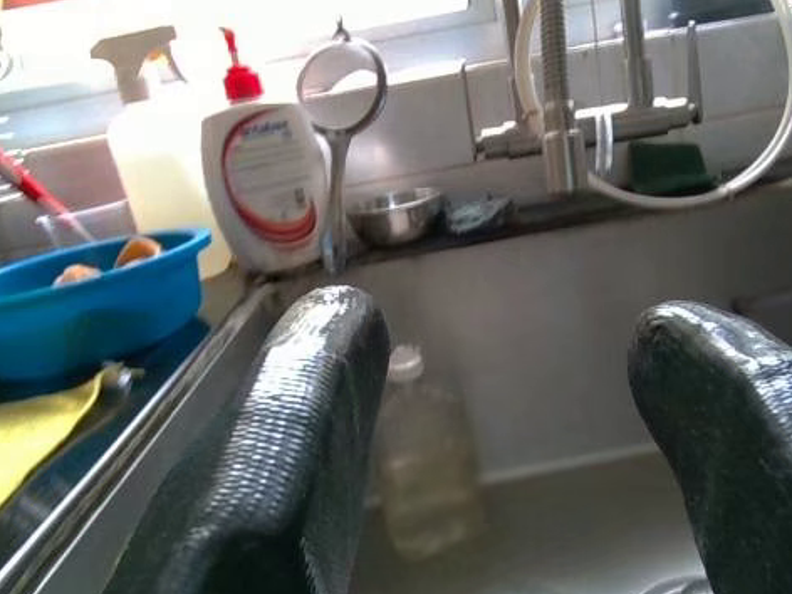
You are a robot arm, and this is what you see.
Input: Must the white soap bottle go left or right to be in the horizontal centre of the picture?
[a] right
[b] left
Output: [a]
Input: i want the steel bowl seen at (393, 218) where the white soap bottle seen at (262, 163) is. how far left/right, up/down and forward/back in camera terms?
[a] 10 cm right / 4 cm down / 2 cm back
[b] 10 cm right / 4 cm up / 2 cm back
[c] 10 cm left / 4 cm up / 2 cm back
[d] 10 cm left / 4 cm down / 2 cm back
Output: [c]
